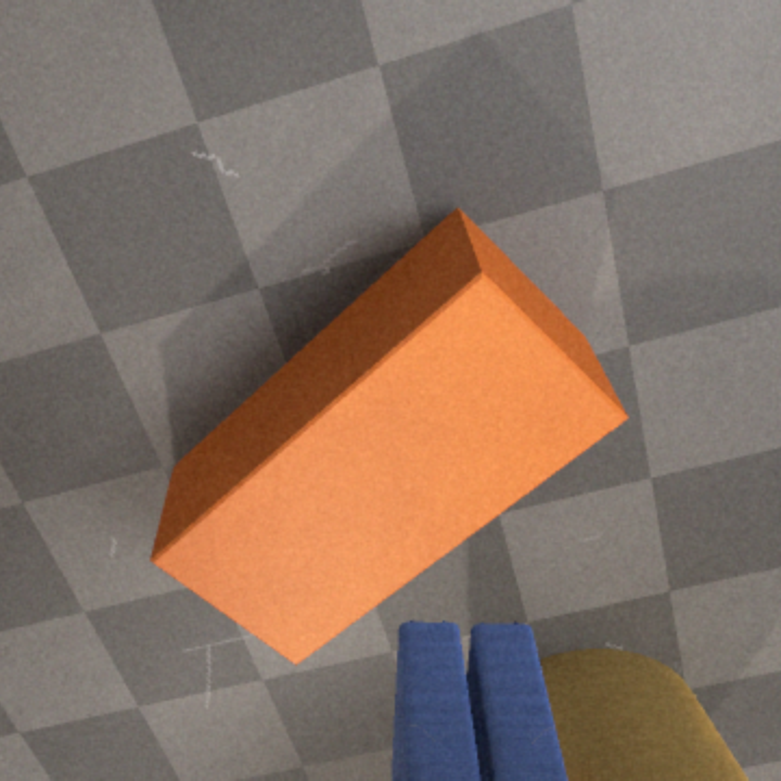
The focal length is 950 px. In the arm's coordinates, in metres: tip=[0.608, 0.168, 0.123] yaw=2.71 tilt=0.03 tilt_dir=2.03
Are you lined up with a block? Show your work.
Block: pixel (382, 443)
Going straight down, the gripper lands at: (406, 366)
Gap right in the picture ≈ -0.003 m
Gap up in the picture ≈ -0.012 m
Picture right, in the arm's axes = (cos(yaw), sin(yaw)) = (cos(2.71), sin(2.71)) = (-0.908, 0.418)
Picture up, in the arm's axes = (-sin(yaw), cos(yaw)) = (-0.418, -0.908)
Move = gap right × picture right + gap up × picture up = -0.003 × (-0.908, 0.418) + (-0.012) × (-0.418, -0.908) = (0.008, 0.010) m
Target = tip + move = (0.608, 0.168) + (0.008, 0.010) = (0.616, 0.178) m
Length of the move = √(0.008² + 0.010²) = 0.013 m
Lined up (within 0.02 m)? 0.013 < 0.02, so yes
